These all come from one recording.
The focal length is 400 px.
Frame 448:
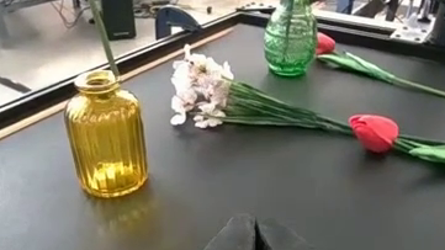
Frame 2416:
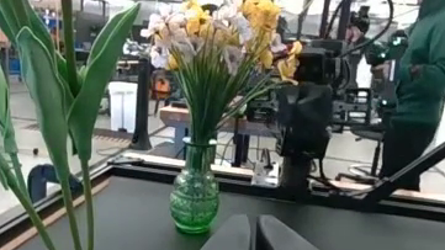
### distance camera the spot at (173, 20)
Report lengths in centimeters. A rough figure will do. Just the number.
50

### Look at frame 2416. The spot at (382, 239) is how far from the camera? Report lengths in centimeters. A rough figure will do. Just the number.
62

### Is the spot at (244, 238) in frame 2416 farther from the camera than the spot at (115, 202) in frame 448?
nope

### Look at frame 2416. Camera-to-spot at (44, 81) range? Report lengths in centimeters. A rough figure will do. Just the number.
17

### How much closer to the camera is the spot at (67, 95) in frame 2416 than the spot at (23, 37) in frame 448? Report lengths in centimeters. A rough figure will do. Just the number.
372

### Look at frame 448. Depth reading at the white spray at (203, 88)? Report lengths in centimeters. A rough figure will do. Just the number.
46

